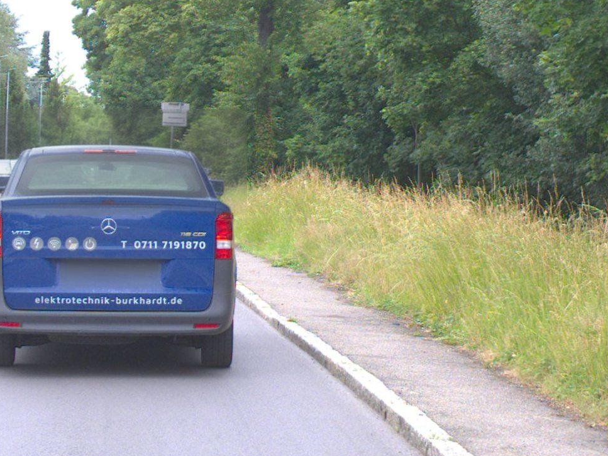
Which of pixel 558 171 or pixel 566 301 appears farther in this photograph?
pixel 558 171

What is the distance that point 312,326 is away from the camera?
21614 mm

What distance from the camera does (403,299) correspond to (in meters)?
23.8

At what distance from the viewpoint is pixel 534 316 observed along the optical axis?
638 inches

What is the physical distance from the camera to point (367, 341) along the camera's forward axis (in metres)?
20.0

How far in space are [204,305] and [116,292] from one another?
63 cm

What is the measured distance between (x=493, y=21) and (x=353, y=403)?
115 feet

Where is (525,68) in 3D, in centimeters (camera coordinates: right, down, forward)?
(455, -326, 4433)

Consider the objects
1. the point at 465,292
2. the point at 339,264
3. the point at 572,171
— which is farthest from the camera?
the point at 572,171

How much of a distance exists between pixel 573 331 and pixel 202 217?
2.73m

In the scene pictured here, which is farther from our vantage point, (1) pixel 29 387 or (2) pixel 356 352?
(2) pixel 356 352

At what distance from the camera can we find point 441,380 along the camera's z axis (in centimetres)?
1606

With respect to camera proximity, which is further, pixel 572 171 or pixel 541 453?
pixel 572 171

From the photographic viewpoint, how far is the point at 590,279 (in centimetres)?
1552

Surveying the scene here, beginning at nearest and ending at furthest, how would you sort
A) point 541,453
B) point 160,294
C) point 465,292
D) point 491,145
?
point 541,453, point 160,294, point 465,292, point 491,145

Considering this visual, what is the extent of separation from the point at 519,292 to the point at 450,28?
32611 mm

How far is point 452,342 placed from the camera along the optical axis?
19938 millimetres

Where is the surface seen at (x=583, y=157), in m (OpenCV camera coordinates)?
(5.68, -1.43, 43.98)

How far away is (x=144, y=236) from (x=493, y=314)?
15.6 feet

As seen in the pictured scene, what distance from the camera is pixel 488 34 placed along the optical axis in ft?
165

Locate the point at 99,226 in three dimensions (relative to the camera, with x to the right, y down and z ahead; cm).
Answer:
(-140, -1, 1471)

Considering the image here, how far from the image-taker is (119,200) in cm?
1478

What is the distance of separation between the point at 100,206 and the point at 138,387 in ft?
6.17
